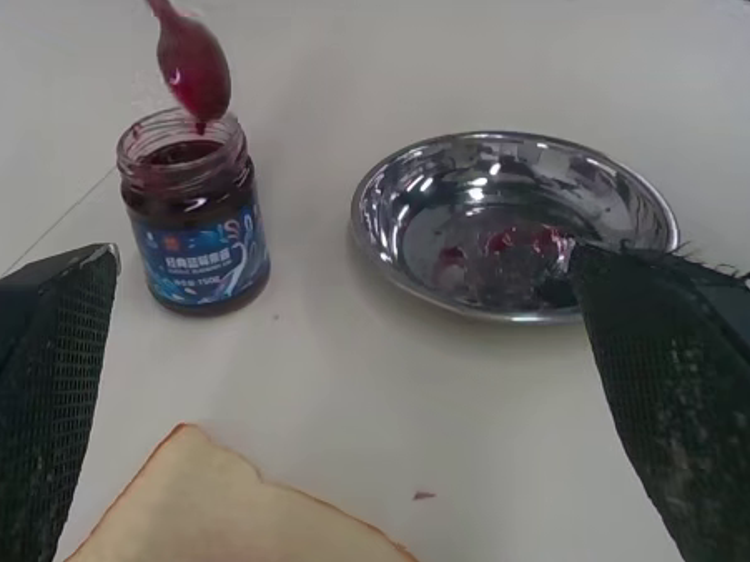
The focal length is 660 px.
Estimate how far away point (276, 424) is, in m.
0.24
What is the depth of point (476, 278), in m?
0.29
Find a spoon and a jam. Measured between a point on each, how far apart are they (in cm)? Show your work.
Spoon: pixel (177, 42), depth ≈ 24.8 cm
Jam: pixel (190, 211), depth ≈ 26.2 cm
Offset in the image plane ≈ 6.4 cm
Depth offset = 26.2 − 24.8 = 1.4 cm
Distance = √(offset in the image plane² + depth offset²) = √(6.4² + 1.4²) = 6.6 cm
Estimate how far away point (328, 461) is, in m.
0.23
